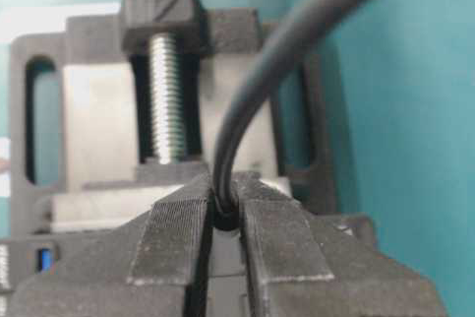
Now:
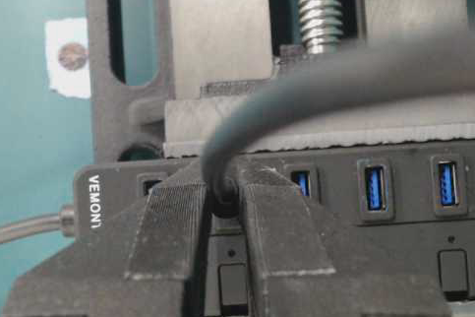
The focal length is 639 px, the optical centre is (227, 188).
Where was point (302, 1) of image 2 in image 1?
[153, 128]
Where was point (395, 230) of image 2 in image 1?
[213, 281]
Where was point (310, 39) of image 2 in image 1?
[159, 154]
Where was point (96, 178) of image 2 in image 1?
[4, 246]
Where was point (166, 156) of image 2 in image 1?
[55, 232]
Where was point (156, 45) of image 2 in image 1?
[59, 158]
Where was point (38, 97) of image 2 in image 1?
out of view
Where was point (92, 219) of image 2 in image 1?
[0, 275]
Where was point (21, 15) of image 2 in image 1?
out of view
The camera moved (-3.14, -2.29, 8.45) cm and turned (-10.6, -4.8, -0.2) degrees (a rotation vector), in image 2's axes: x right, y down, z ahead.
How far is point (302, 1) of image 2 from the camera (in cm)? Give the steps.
In image 1: (153, 128)
Lens distortion: small
Without the rotation = (153, 128) rotated by (10.6, 4.8, 0.2) degrees = (206, 6)
Parallax in x = 206 - 302 = -96 px
Pixels from centre = 206 - 227 = -21 px
Depth = (focal length · move right - pixels from centre · move ahead) / parallax = (639 · (-3.14) - (-21) · 8.45) / (-96) = (-2006.46 - (-177.45)) / (-96) = -1829.01 / (-96) = 19.1 cm
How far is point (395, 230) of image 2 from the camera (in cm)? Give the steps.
In image 1: (213, 281)
Lens distortion: small
Without the rotation = (213, 281) rotated by (10.6, 4.8, 0.2) degrees = (266, 162)
Parallax in x = 266 - 395 = -129 px
Pixels from centre = 266 - 227 = 39 px
Depth = (focal length · move right - pixels from centre · move ahead) / parallax = (639 · (-3.14) - 39 · 8.45) / (-129) = (-2006.46 - 329.55) / (-129) = -2336.01 / (-129) = 18.1 cm
